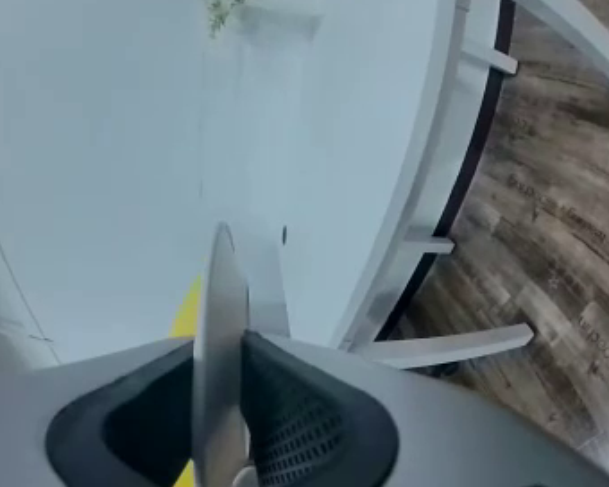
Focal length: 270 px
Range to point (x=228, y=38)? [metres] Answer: Looks like 0.66 metres.
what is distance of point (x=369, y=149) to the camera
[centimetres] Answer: 40 centimetres from the camera.
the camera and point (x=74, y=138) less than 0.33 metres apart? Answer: No.
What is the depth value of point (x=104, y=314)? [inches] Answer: Around 50 inches.
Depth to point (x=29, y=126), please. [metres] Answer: It's 0.63 metres away.
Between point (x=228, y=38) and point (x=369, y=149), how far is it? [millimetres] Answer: The distance is about 632 millimetres.
